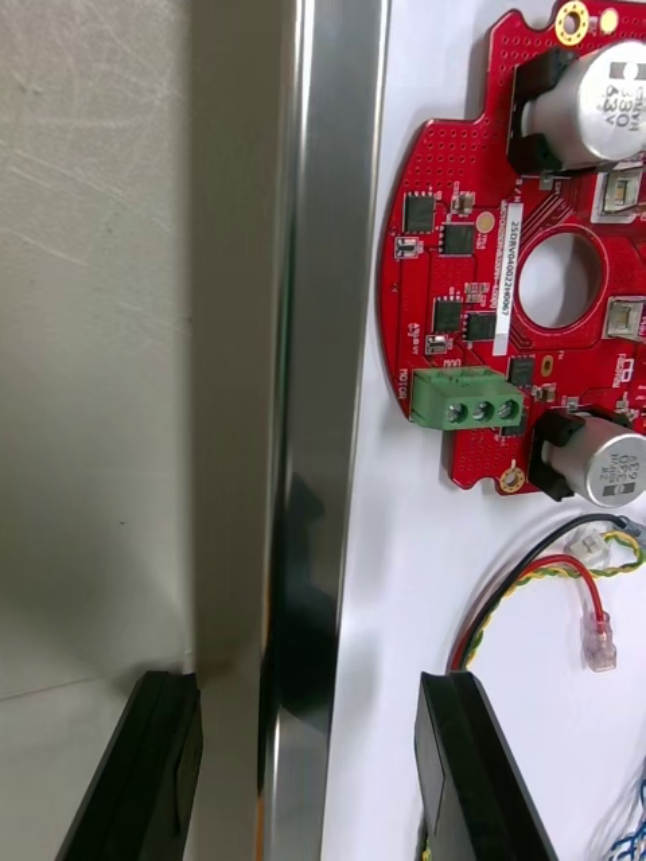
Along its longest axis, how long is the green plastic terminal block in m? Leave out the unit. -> 0.022
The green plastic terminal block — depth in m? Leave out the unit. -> 0.106
